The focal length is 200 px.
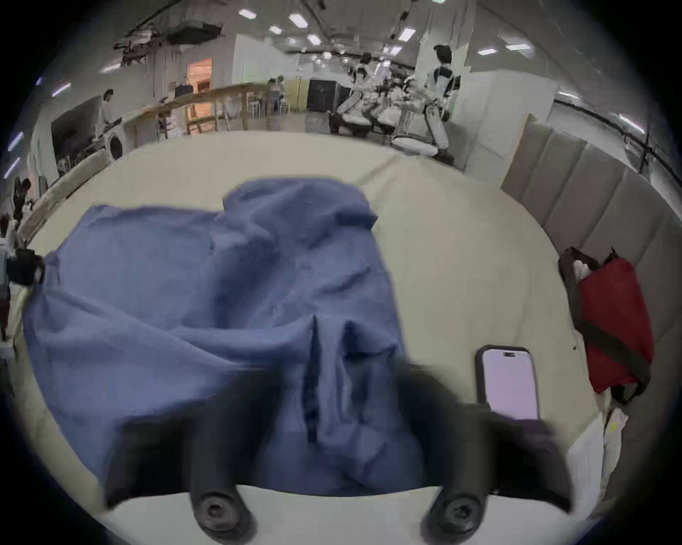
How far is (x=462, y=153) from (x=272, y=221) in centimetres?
329.3

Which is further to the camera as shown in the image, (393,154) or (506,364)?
(393,154)

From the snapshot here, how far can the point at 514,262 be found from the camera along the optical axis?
245 mm

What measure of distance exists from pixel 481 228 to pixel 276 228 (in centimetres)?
33.8

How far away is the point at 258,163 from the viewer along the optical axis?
35.5 centimetres

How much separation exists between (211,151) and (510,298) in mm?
726

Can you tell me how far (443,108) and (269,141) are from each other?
200.9cm

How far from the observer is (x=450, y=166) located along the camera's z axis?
173.4 centimetres

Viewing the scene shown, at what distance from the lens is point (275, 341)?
0.097 metres

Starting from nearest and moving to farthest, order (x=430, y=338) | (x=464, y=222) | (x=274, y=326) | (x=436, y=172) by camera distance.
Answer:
(x=274, y=326)
(x=430, y=338)
(x=464, y=222)
(x=436, y=172)

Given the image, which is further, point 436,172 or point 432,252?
point 436,172

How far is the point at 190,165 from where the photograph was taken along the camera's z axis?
13.53 inches

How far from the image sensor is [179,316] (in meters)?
0.103

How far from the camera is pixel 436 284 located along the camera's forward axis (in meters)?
0.189

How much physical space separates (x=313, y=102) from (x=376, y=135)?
14.469 ft

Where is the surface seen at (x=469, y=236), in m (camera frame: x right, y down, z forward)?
(0.197, -0.055, 0.267)

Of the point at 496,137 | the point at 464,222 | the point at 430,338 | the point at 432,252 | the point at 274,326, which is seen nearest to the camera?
the point at 274,326

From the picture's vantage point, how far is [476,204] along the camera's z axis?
1.253ft

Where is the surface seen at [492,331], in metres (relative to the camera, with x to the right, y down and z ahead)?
(0.150, 0.058, 0.157)

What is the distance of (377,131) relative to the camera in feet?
11.576

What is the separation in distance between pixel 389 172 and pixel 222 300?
0.420 metres

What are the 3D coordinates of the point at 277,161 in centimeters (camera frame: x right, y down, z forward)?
(-13.2, -23.2, 36.7)

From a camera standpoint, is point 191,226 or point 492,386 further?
point 191,226
